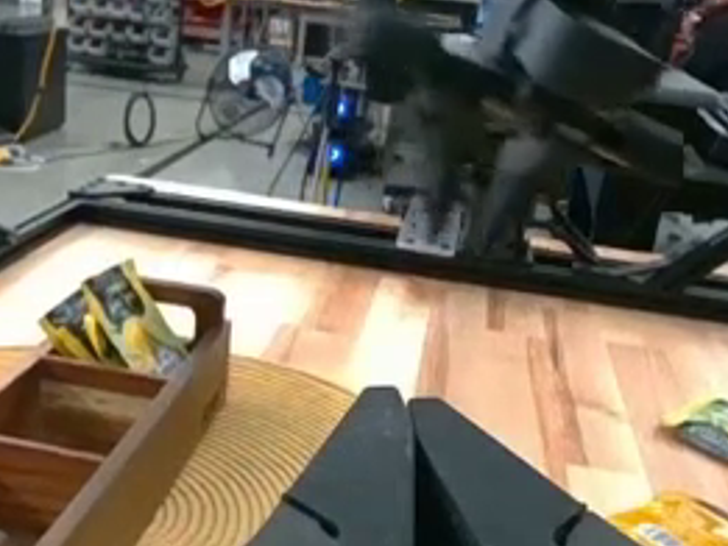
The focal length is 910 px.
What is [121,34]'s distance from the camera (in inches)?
175.57

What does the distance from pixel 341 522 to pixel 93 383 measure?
0.367 meters

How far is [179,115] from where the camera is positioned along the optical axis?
4.271 meters

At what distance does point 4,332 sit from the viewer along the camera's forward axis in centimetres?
55.0

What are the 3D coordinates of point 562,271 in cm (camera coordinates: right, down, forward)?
(15.9, -0.1, 73.7)

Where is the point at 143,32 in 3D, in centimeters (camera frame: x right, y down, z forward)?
(-109.9, -119.8, 445.0)

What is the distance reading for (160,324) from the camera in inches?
18.89

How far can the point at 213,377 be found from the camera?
462 millimetres

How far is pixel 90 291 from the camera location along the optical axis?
0.450 m

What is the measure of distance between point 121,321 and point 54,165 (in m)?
3.269

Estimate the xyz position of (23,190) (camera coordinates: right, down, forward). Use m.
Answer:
(-1.243, -0.300, 3.247)

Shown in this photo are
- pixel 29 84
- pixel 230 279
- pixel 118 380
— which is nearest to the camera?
pixel 118 380

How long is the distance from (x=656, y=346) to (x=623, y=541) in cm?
60.1

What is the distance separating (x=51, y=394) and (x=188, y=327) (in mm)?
135

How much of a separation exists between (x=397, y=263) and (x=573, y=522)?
664 millimetres

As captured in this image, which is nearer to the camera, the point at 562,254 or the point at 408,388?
the point at 408,388

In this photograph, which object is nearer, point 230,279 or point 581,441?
point 581,441

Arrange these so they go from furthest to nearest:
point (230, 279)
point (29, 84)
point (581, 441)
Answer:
point (29, 84)
point (230, 279)
point (581, 441)

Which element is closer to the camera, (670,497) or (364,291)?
(670,497)

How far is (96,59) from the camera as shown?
454.4cm

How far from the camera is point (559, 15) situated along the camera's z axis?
1.457 ft

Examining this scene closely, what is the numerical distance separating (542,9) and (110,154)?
340.9 cm

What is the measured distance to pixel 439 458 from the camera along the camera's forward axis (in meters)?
0.087
